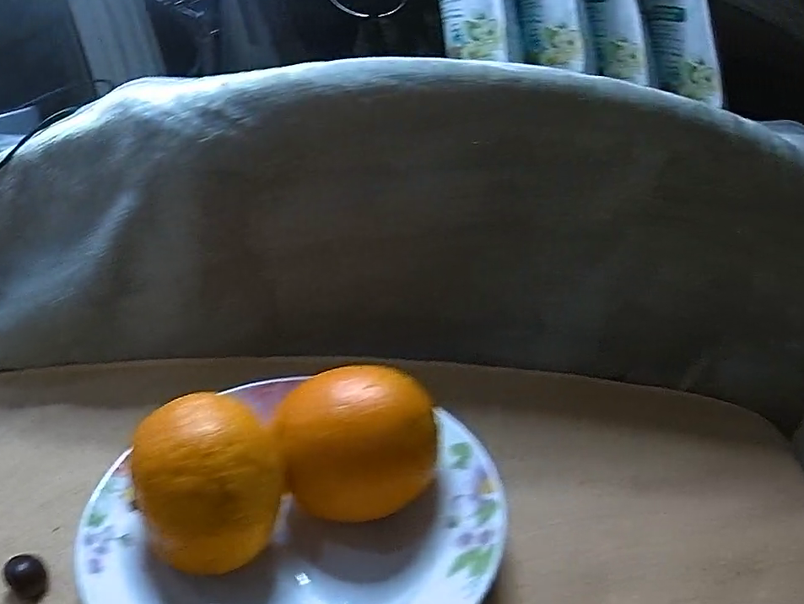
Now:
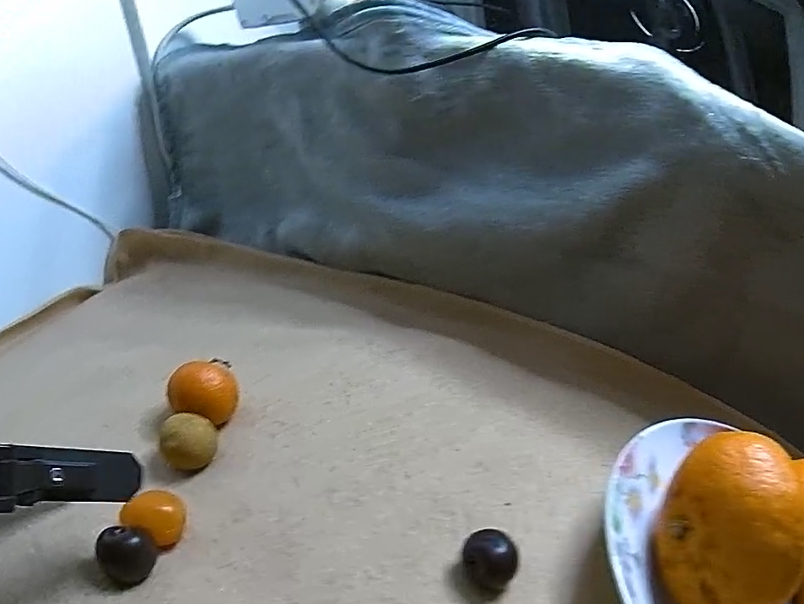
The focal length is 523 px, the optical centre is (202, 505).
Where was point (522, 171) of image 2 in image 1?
[51, 252]
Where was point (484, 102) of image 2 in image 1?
[14, 208]
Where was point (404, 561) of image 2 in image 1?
out of view
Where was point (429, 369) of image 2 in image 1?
[29, 439]
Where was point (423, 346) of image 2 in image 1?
[29, 421]
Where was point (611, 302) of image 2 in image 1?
[149, 324]
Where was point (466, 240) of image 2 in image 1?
[33, 325]
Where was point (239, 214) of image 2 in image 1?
out of view
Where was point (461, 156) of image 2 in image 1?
[11, 259]
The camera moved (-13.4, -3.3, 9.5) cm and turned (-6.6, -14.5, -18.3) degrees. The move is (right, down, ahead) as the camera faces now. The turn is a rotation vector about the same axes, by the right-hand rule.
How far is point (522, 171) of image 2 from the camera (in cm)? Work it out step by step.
Match in image 1: (51, 252)
Lens distortion: too large to triangulate
Depth by eye ≈ 19.9 cm
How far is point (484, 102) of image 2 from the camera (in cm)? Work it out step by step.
Match in image 1: (14, 208)
Lens distortion: too large to triangulate
Depth by eye ≈ 18.9 cm
